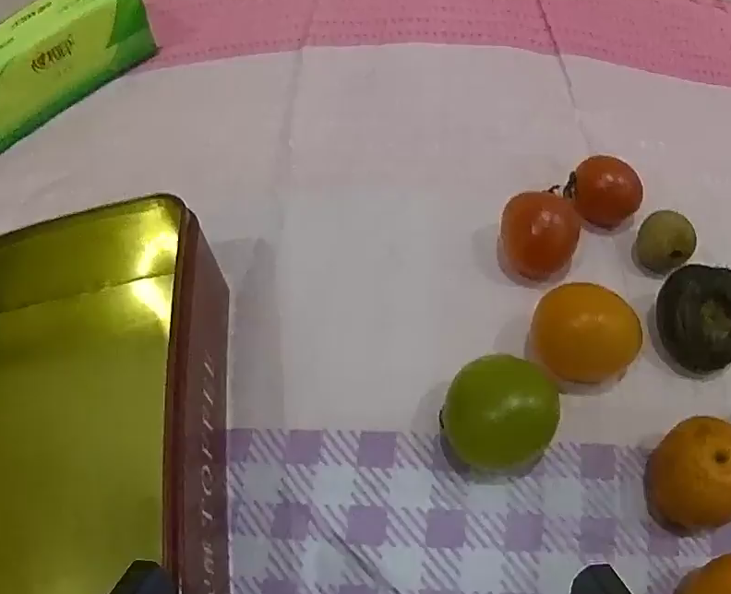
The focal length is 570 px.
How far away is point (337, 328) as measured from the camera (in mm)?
214

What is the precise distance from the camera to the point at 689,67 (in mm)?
309

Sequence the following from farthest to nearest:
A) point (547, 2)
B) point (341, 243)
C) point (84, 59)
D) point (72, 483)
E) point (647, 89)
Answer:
point (547, 2) > point (84, 59) > point (647, 89) > point (341, 243) > point (72, 483)

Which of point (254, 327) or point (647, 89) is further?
point (647, 89)

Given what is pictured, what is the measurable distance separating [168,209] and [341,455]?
4.22 inches

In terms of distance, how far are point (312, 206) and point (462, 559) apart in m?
0.161

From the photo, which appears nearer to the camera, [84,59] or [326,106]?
[326,106]

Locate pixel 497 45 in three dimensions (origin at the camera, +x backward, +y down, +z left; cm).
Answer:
(-32.1, -15.8, -7.8)

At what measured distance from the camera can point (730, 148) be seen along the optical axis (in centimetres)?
26.3

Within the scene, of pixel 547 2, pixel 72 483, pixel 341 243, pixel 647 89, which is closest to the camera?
pixel 72 483

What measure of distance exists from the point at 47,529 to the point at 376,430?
130 millimetres

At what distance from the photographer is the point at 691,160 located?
0.257 m

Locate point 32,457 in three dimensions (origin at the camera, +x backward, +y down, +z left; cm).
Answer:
(-19.2, 5.8, 13.4)

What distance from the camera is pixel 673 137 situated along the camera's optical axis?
26.7cm

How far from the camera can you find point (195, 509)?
14.6 centimetres

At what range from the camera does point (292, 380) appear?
20.3 centimetres

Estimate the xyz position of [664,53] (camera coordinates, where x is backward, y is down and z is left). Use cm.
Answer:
(-31.8, -17.3, -19.4)

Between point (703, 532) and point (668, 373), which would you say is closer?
point (703, 532)

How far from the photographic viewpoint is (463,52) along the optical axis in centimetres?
31.8

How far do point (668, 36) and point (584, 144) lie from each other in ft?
0.544

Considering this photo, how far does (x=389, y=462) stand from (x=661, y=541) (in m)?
0.097

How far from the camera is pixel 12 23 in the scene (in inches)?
12.02

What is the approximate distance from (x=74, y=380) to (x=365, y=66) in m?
0.229
